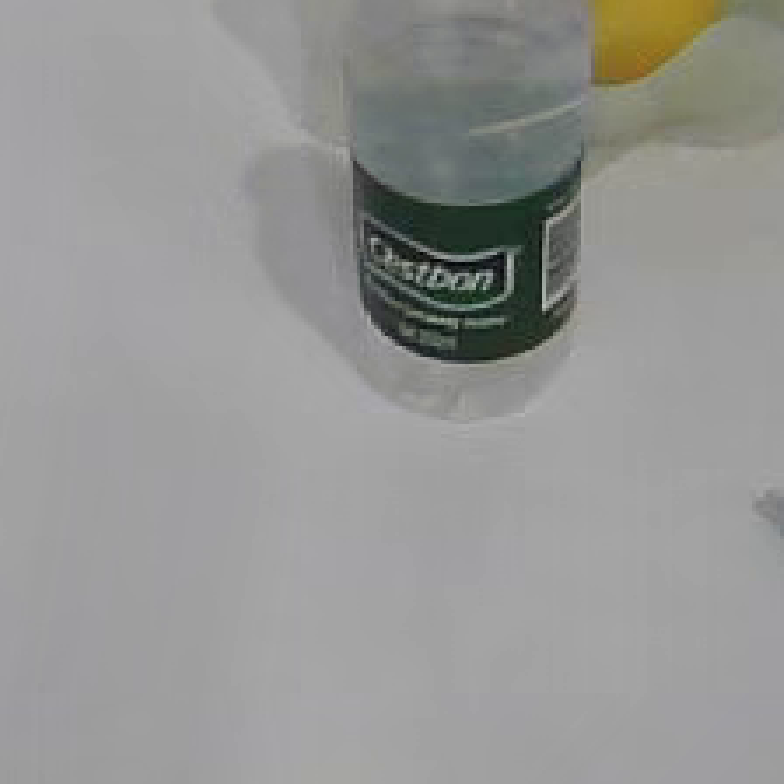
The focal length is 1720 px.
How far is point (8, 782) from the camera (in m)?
0.399
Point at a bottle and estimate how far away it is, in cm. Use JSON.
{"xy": [467, 40], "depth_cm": 38.5}
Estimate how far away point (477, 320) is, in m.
0.441
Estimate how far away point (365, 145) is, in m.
0.413
